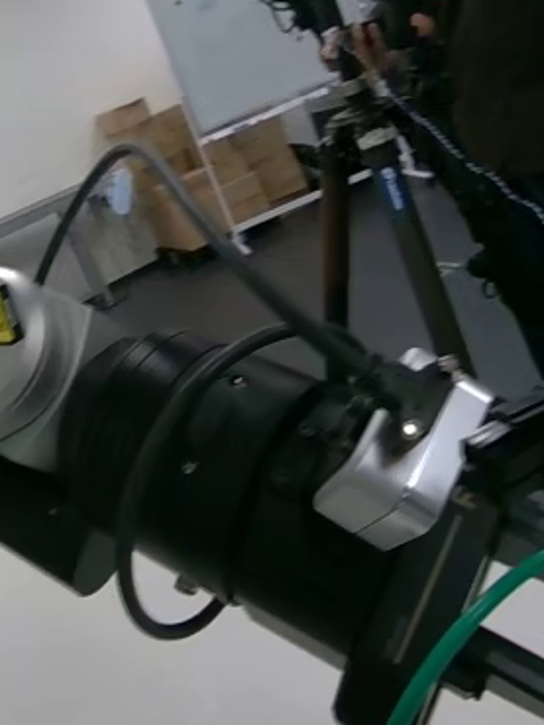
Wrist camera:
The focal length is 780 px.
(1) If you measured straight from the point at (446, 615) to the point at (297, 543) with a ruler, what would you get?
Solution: Around 48 mm, point to point.
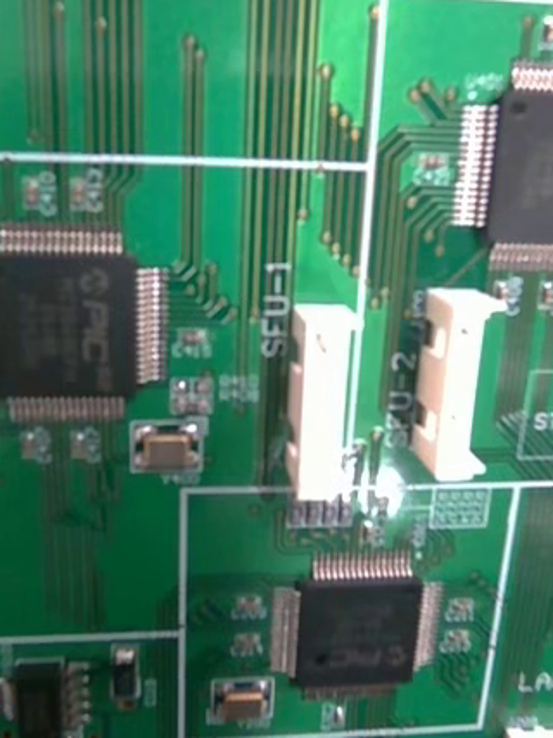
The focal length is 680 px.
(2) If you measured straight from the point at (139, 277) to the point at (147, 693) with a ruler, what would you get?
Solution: Around 34 mm, point to point.
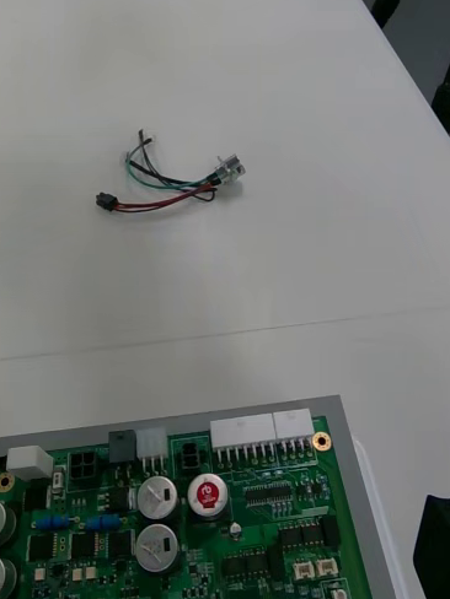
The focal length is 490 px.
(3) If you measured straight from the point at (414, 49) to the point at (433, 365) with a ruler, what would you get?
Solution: Around 2054 mm, point to point.
